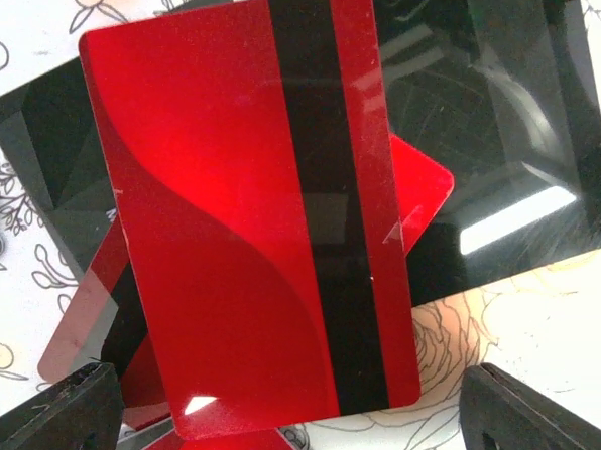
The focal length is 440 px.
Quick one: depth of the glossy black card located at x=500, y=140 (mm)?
86 mm

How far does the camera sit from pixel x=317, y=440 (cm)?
10.1 cm

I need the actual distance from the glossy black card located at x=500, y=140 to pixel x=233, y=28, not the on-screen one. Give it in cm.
5.5 cm

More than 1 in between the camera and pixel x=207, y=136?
yes

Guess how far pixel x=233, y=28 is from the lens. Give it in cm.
7.9 cm

